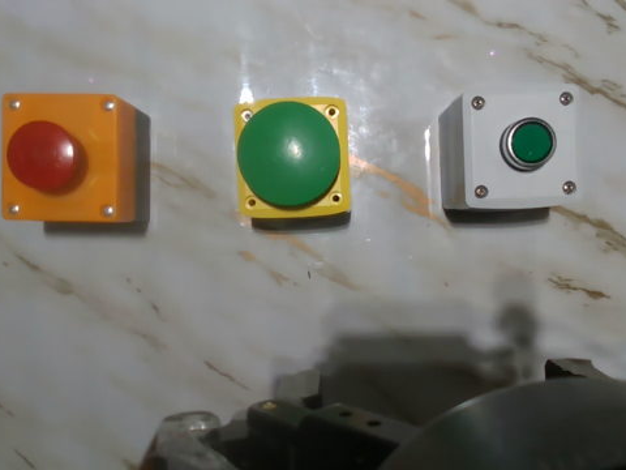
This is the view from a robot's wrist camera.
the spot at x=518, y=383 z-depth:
43 cm
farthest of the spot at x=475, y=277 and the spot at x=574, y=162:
The spot at x=475, y=277
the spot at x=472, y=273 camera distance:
43 cm
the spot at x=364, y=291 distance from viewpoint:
43 cm
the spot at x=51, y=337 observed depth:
44 cm
